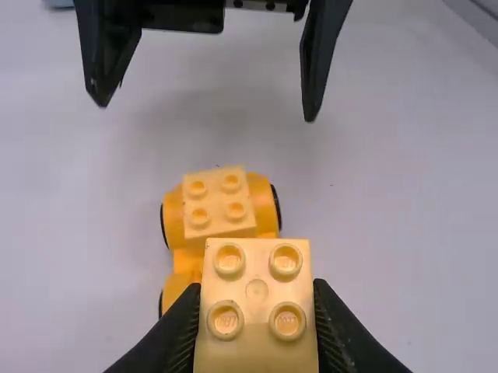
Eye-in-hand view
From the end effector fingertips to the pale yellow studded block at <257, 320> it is 1.5 cm.
